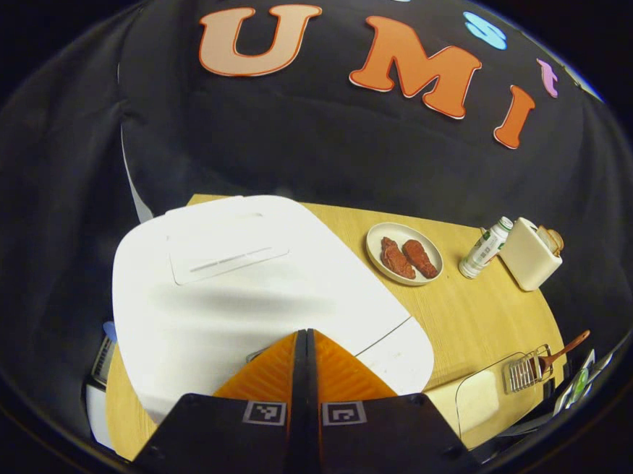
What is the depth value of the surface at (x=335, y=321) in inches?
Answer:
Around 6.3 inches.
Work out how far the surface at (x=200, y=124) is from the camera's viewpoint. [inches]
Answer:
21.0 inches, roughly.
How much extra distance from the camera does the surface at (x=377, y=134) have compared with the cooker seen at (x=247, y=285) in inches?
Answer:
Approximately 15.1 inches.
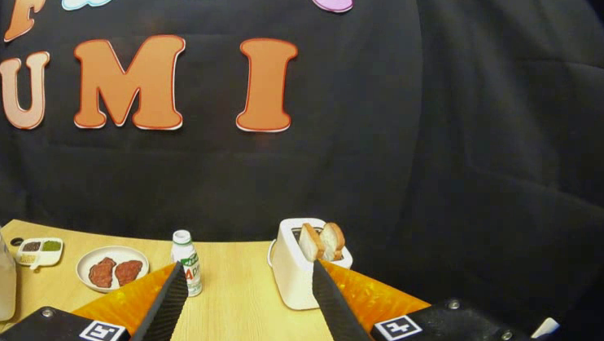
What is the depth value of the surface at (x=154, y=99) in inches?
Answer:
Around 24.1 inches.
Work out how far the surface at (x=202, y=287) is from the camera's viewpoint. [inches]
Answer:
21.6 inches, roughly.
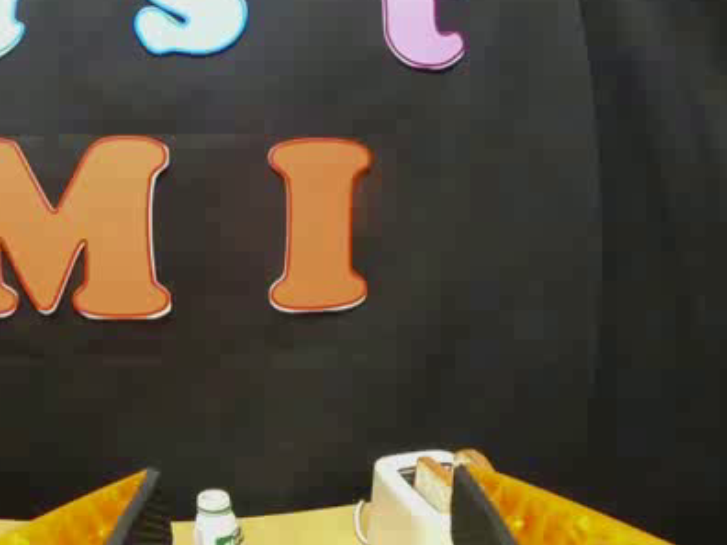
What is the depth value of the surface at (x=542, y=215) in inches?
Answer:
Around 41.9 inches.
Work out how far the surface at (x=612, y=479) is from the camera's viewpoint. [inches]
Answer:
41.4 inches, roughly.
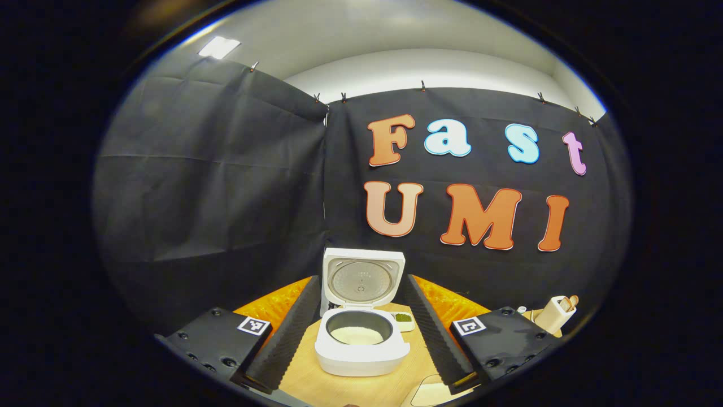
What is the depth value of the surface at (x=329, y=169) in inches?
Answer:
Around 43.3 inches.
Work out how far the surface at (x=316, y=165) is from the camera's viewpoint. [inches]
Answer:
41.5 inches, roughly.
